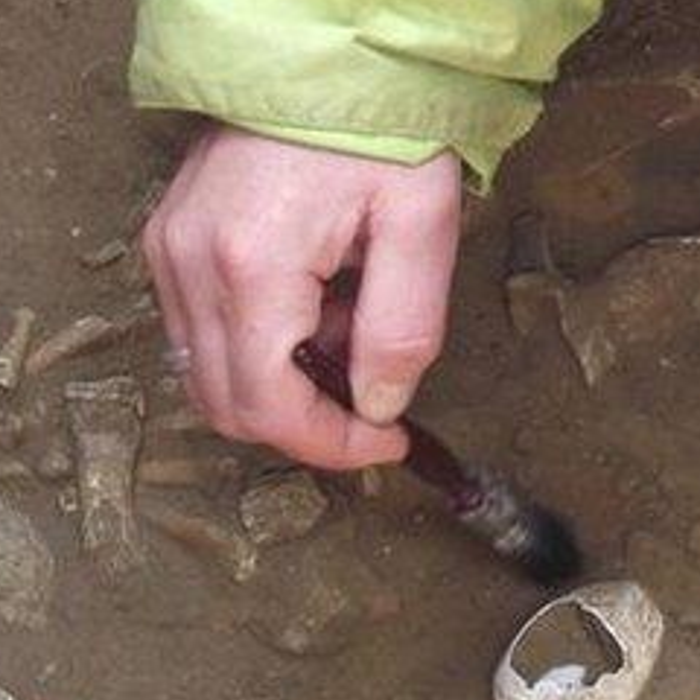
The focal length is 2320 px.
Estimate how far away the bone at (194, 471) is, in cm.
245.7
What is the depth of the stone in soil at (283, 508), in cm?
244.1
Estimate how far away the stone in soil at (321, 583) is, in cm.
244.9
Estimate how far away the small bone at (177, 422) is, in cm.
245.3
